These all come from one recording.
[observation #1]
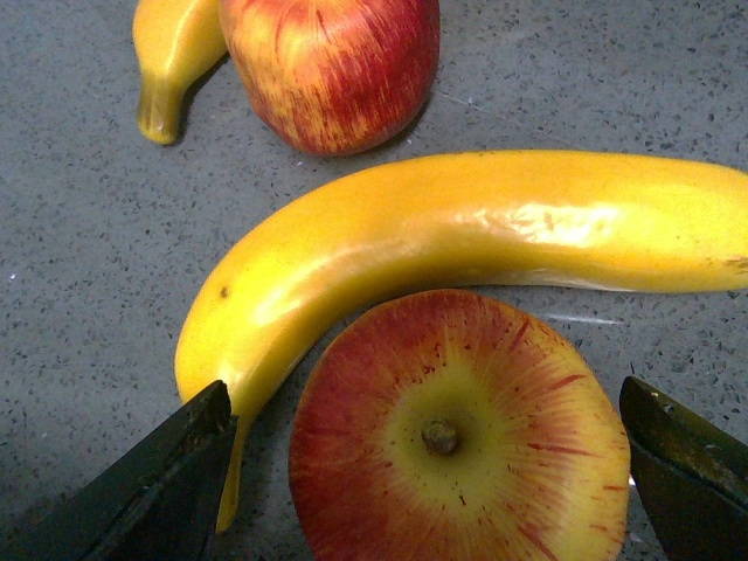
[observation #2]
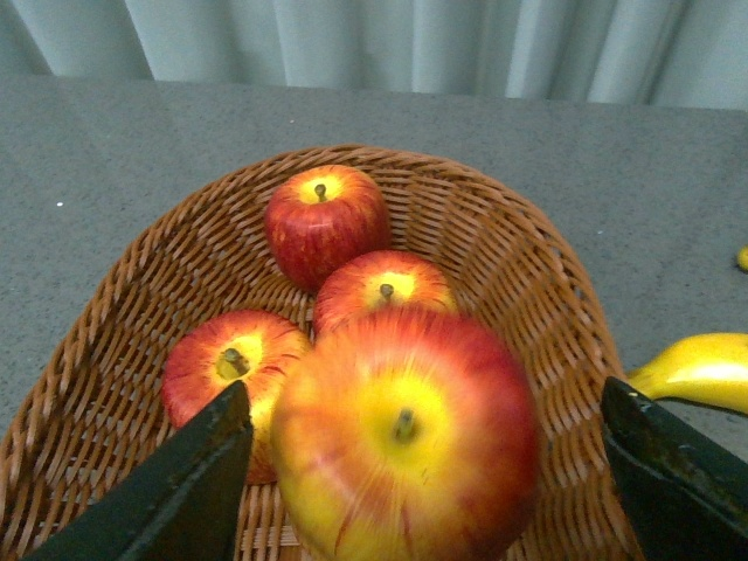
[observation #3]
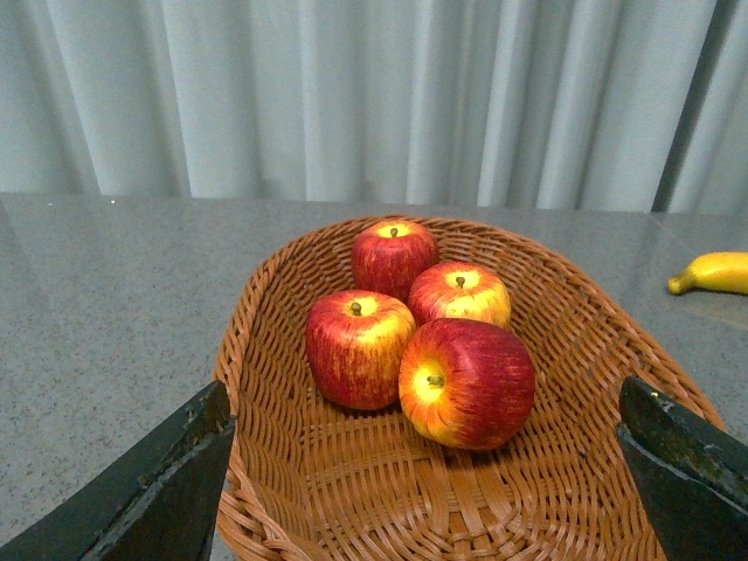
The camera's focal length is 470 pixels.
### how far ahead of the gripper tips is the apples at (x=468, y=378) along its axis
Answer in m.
~0.092m.

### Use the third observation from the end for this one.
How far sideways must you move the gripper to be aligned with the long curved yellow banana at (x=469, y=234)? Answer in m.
Right 0.017m.

